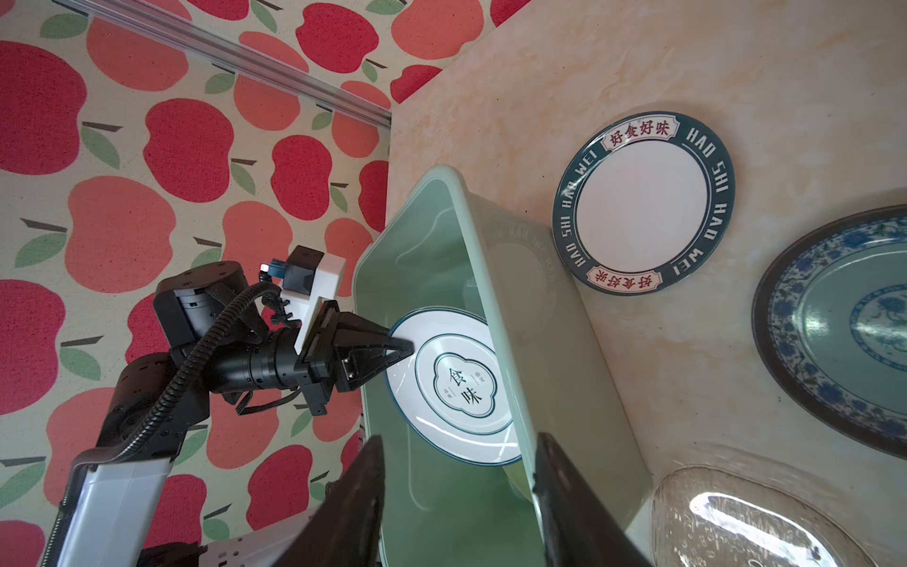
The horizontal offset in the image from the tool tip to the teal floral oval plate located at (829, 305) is 28cm to the right.
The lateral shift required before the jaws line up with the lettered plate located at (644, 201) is 20cm to the right.
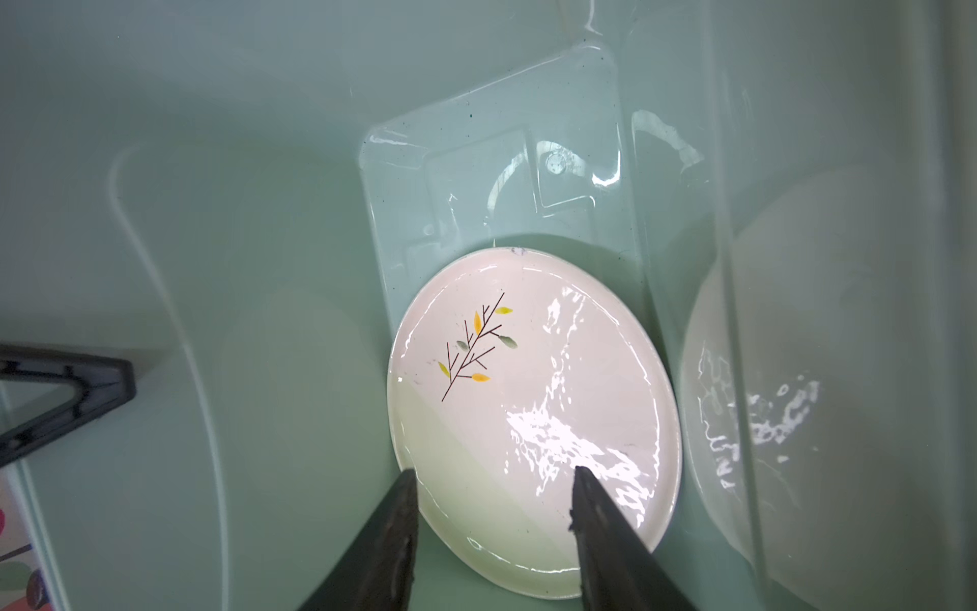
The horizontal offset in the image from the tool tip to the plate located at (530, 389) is 3cm to the right.
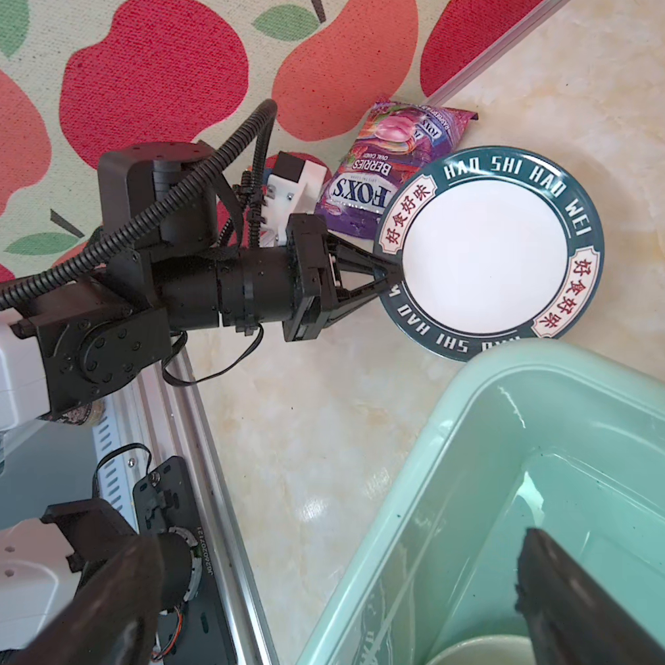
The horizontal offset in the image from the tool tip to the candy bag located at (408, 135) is 7cm to the right.
